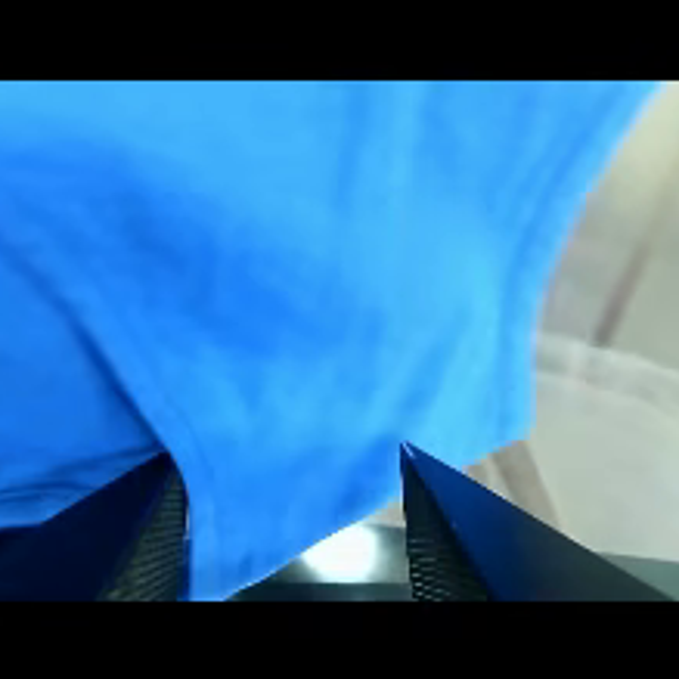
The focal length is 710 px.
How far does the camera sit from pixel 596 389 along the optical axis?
7.92 inches

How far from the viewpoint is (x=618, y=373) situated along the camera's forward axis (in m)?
0.20

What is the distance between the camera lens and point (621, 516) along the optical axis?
0.22 meters

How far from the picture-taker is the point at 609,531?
0.22m

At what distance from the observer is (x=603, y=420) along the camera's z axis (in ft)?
0.67

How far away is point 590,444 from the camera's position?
207 mm

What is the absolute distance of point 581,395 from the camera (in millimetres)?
201

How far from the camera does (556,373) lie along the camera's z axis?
198 mm

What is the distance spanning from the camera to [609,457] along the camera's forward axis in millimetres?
209
